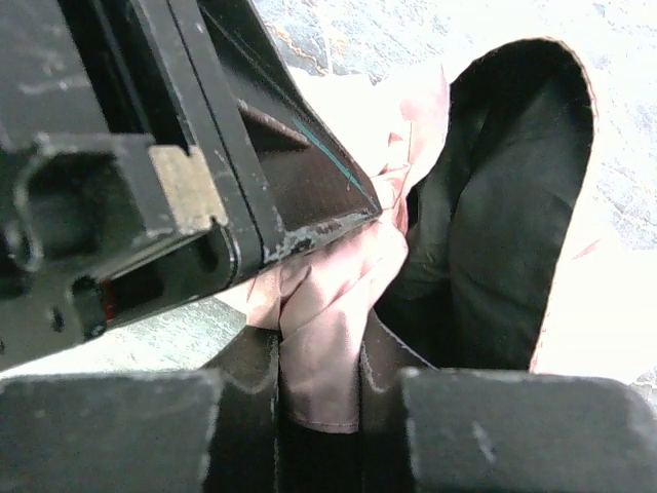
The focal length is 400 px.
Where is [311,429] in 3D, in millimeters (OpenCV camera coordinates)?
(-4, 43, 96)

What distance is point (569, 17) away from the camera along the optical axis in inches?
7.40

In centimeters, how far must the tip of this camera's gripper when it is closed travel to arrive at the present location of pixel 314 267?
5.6

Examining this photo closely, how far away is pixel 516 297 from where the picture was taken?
112mm

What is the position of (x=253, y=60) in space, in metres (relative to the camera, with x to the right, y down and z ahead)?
(-0.016, -0.040, 0.085)

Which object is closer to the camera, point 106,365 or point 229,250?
point 229,250

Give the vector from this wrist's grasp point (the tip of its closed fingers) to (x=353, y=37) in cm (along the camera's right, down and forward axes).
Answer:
(1.4, -10.8, 2.2)

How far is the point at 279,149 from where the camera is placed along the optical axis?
8.7 centimetres

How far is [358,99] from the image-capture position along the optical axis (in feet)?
0.40

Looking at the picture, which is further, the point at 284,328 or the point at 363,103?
the point at 363,103

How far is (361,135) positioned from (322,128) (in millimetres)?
18

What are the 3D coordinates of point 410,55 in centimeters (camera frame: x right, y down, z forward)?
(3.6, -8.4, 17.5)

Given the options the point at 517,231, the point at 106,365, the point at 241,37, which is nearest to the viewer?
the point at 241,37

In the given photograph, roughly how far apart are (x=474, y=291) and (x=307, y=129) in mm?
71

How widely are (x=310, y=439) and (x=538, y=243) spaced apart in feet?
0.25

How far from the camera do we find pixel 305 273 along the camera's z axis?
0.312 feet

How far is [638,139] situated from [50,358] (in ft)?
0.89

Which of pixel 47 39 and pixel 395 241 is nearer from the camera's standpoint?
pixel 47 39

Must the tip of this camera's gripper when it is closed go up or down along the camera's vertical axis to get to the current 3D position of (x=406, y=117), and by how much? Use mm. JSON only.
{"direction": "up", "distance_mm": 56}

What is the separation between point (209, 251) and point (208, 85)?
0.067ft

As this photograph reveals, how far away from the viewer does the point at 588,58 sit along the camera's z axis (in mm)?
188

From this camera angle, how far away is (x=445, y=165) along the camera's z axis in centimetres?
14.2

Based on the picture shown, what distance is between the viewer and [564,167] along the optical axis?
99 mm

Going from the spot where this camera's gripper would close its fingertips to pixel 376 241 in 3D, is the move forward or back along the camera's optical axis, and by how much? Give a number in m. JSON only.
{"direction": "back", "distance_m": 0.042}

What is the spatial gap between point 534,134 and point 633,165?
12.2 cm

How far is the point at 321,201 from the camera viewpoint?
0.09 metres

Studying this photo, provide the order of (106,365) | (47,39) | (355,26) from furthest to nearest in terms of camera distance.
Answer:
(355,26), (106,365), (47,39)
